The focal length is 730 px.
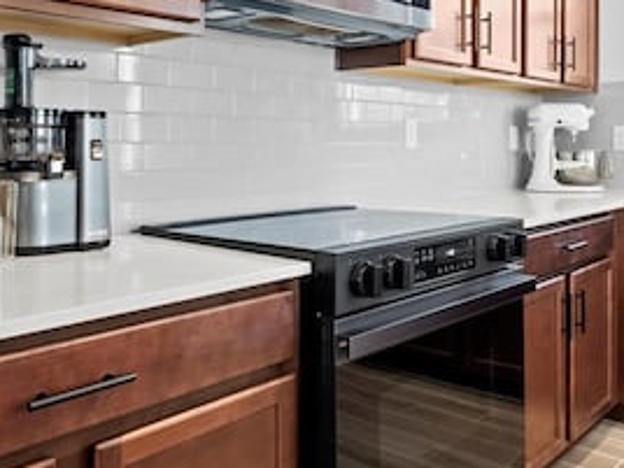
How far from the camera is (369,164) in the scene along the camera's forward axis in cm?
260

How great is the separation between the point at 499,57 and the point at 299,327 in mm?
1645

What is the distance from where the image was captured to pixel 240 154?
2156 millimetres

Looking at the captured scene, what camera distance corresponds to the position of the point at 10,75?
1554mm

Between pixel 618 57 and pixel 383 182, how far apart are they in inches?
62.7

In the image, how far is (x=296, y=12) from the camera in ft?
5.80

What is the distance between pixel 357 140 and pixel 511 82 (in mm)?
802

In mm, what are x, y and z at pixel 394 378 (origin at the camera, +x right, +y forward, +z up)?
(181, 1605, -301)

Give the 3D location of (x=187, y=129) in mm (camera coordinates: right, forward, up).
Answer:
(-341, 2007, 296)

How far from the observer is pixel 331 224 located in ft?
6.41

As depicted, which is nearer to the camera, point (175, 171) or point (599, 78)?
point (175, 171)

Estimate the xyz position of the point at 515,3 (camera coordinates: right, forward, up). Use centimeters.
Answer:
(81, 275, 92)

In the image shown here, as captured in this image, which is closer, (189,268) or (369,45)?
(189,268)

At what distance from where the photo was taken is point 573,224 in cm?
248

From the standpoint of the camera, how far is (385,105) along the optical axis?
2.65 meters

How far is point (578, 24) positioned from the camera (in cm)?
320

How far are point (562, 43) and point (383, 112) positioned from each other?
1.02 m

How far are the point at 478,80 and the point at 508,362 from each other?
131 centimetres

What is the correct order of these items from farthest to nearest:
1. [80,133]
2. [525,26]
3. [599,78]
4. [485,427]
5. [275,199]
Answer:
[599,78] > [525,26] > [275,199] > [485,427] > [80,133]

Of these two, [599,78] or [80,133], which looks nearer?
[80,133]

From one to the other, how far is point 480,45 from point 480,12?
0.12m

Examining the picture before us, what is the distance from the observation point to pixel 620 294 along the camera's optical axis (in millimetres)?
2843

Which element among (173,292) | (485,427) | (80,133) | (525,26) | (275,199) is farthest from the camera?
(525,26)
